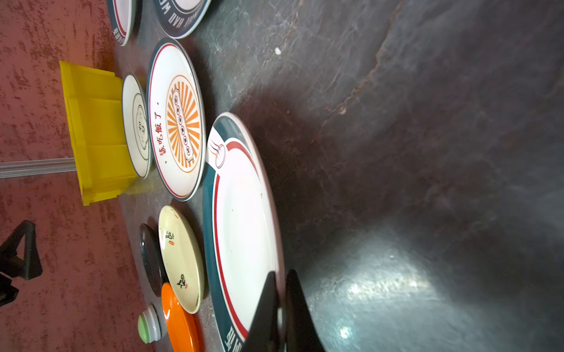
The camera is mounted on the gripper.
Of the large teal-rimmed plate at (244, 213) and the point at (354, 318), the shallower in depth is the point at (354, 318).
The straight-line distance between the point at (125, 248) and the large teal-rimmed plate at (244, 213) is 0.824 meters.
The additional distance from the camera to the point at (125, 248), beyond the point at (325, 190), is 0.610 meters.
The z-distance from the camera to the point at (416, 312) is 0.100 meters.
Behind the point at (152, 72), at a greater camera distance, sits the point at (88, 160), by 0.111 meters.
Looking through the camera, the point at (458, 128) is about 0.080 meters away.
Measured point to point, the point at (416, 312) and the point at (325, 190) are 0.073 meters apart.
